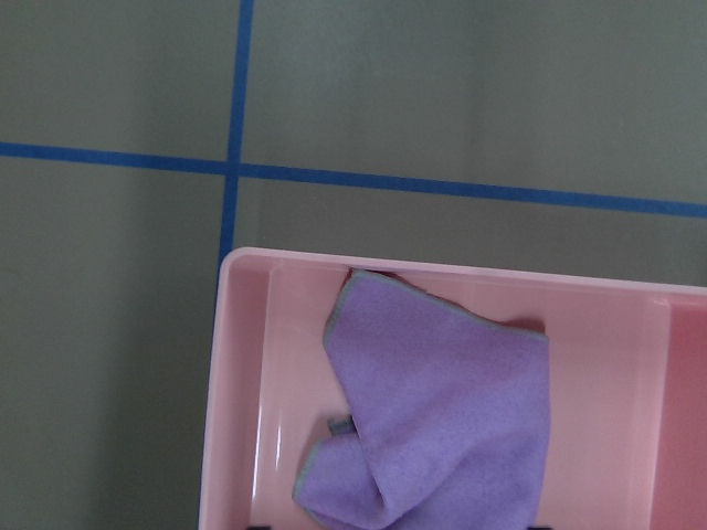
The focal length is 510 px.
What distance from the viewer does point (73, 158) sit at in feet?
1.257

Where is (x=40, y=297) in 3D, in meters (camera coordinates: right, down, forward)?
(-0.238, 0.026, 0.386)

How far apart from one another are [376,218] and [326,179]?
0.047 meters

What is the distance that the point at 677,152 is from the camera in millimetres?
382

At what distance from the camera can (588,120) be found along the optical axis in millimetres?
382

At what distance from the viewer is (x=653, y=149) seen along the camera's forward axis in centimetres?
38.2

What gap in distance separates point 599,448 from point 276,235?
290mm

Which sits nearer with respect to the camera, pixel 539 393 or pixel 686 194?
pixel 539 393

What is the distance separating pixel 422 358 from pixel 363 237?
98mm

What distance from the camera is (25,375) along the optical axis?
388mm

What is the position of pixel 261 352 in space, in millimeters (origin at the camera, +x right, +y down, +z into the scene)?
(-69, 66, 377)

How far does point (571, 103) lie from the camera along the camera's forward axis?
381 mm

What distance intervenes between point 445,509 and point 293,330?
168 mm

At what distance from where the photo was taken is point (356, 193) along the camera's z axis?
1.258ft

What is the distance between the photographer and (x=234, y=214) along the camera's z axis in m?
0.384

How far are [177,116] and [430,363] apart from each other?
261 millimetres

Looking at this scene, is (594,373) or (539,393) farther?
(594,373)

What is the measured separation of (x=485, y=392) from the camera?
1.168 feet

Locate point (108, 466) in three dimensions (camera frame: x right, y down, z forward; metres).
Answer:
(-0.188, 0.155, 0.389)

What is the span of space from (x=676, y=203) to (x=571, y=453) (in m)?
0.203
